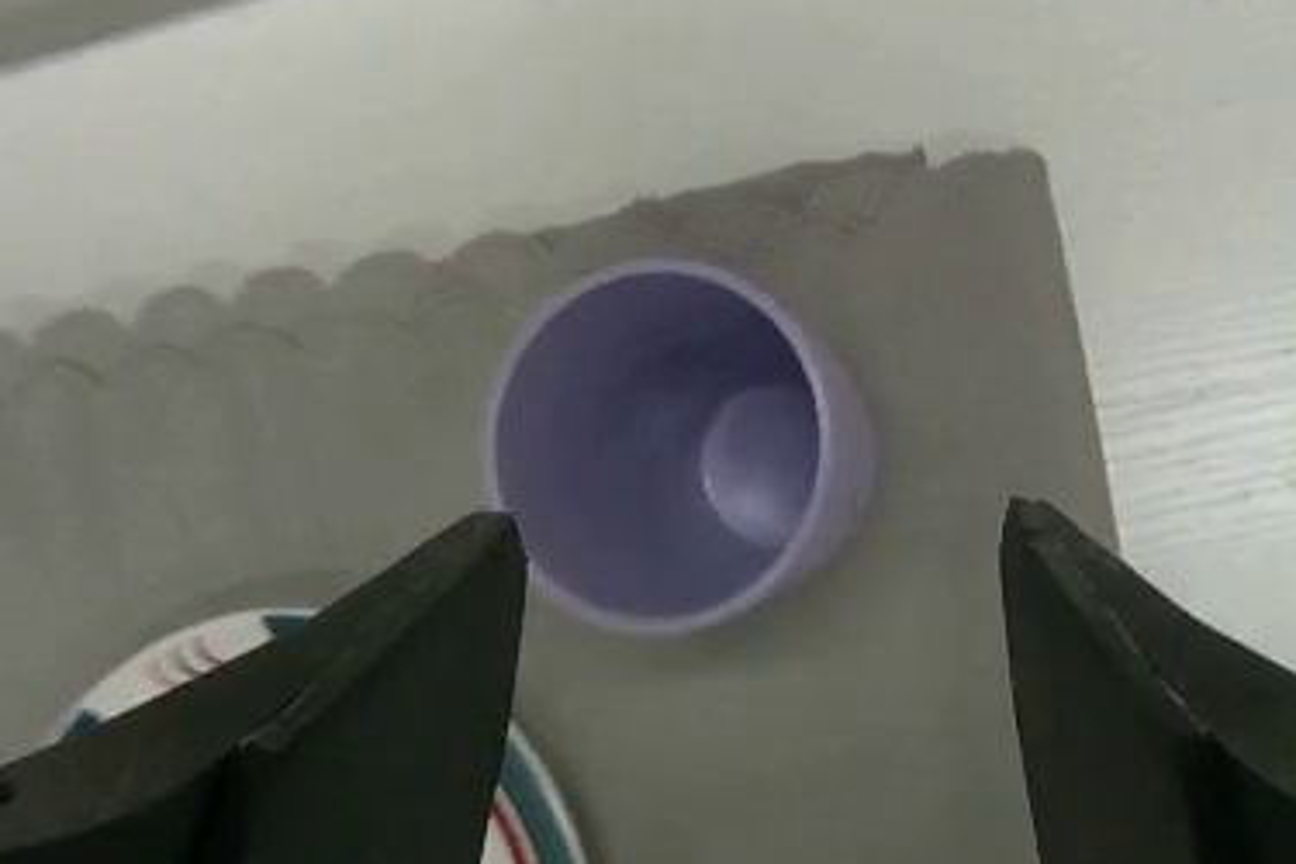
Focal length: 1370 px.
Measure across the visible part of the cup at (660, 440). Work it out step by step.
Actual size ≈ 7.7 cm
Edges: (612, 615), (709, 269)
Size in the image = √((709 − 612)² + (615 − 269)²) = 359 px
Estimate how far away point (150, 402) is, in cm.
42.5
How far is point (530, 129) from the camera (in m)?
0.43
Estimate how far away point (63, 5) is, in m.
0.48
